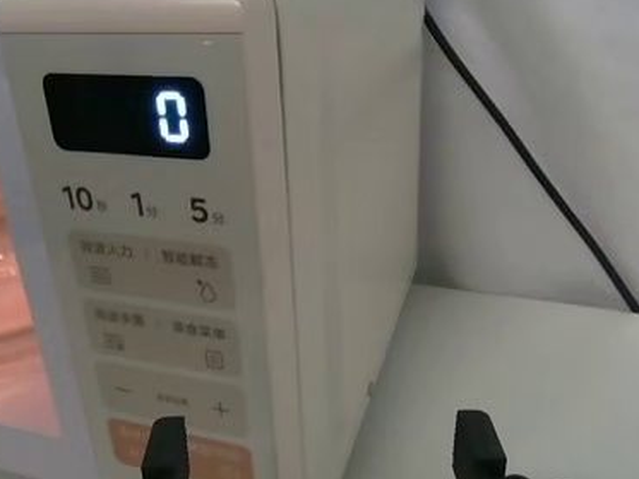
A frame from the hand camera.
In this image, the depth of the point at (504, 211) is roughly 48.6cm.
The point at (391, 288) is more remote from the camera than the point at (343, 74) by 16.3cm.
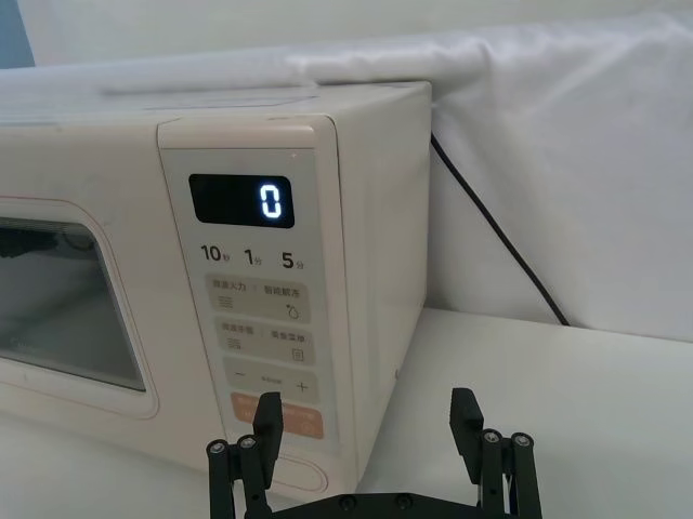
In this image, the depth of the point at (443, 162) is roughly 44.6cm.
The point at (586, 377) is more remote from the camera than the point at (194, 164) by 20.0cm.
